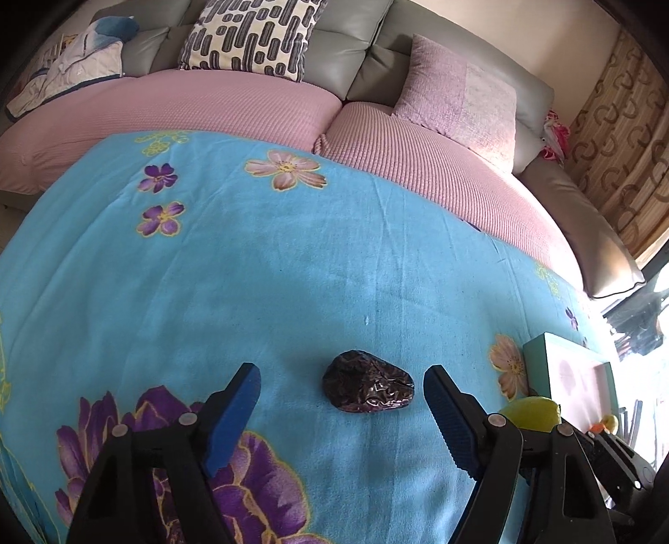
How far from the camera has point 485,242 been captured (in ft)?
1.010

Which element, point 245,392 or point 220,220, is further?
point 220,220

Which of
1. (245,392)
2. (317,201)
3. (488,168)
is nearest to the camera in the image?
(245,392)

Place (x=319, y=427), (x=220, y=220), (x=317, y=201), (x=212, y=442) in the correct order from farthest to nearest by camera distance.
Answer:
(x=317, y=201)
(x=220, y=220)
(x=319, y=427)
(x=212, y=442)

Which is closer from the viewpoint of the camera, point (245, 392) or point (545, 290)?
point (245, 392)

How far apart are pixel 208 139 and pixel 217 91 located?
252 mm

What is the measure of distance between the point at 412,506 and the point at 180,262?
8.76 inches

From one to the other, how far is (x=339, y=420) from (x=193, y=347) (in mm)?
95

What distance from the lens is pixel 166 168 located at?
8.17 inches

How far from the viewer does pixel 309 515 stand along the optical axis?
90mm

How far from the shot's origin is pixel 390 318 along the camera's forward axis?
188 mm

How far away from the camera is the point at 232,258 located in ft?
0.573

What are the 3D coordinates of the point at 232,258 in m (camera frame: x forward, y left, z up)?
(0.175, 0.073, 0.011)

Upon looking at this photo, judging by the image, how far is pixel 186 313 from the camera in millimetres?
140

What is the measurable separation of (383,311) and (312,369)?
7.2cm

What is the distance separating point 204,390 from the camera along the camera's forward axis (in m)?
0.118

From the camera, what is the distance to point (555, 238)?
0.471 metres

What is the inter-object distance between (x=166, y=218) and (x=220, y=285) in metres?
0.082

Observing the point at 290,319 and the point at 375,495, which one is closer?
the point at 375,495

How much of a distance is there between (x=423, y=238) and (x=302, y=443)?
0.221m

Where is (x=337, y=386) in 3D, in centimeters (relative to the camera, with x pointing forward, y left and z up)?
(12.7, -0.1, -6.0)

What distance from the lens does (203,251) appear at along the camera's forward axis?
17.0 centimetres

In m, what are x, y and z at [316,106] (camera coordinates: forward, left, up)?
(0.509, 0.043, 0.382)
